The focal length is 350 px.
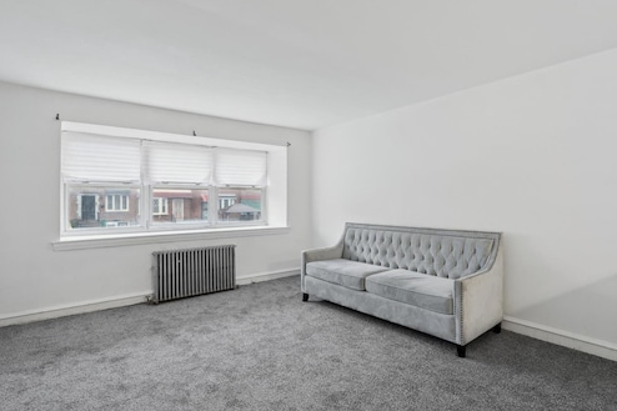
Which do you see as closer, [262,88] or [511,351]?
[511,351]

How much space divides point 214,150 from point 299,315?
2921 mm

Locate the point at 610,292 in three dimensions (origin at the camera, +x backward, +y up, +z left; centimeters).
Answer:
(-265, -71, -246)

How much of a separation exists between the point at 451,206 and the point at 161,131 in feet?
12.2

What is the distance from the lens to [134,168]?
4914 millimetres

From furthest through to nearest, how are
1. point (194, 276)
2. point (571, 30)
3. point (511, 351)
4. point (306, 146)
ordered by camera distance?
point (306, 146), point (194, 276), point (511, 351), point (571, 30)

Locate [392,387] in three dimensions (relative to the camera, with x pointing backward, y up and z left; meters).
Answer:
(-2.35, -1.25, -0.58)

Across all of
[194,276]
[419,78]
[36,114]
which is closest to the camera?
[419,78]

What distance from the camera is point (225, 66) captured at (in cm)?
327

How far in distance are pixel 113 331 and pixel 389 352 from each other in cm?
266

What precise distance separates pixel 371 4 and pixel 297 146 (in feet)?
12.6

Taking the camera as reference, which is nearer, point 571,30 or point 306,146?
point 571,30

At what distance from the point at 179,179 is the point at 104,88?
5.21 ft

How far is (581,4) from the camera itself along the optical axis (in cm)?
207

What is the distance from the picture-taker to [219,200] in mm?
5634

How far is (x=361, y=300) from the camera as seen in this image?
3.69 m

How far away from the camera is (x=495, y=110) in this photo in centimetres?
348

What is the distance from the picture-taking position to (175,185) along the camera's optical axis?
524 centimetres

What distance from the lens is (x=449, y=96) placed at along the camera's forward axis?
3921 millimetres

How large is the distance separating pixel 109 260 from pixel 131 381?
2209 mm

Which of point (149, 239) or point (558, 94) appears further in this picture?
point (149, 239)

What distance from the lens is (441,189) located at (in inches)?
157

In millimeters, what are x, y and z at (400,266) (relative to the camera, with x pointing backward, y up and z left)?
(-4133, -735, -1111)
